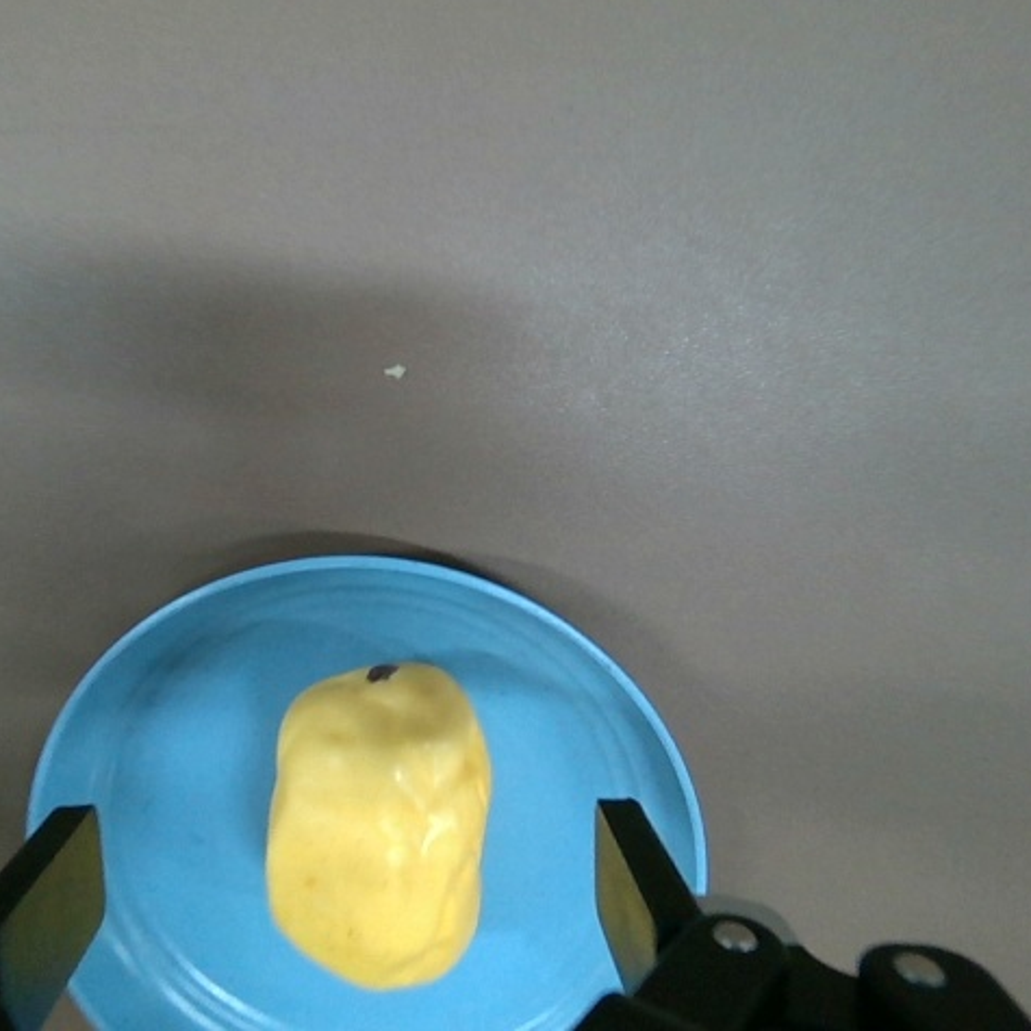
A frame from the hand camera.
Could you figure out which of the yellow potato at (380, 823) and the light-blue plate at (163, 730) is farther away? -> light-blue plate
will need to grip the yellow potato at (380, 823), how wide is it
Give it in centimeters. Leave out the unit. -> 5.8
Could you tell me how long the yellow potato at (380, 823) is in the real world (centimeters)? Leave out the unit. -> 8.4
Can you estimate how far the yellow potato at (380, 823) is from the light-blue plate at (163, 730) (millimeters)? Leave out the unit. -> 83
